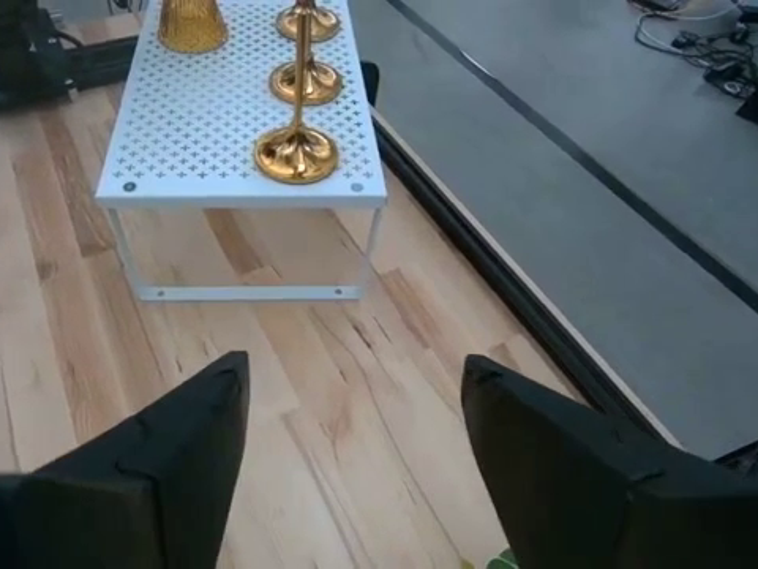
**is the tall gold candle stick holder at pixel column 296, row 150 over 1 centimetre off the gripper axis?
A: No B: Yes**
B

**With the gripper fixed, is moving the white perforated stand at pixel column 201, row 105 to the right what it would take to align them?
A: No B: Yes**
B

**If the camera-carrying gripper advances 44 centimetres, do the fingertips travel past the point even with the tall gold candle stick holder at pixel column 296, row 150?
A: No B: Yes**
B

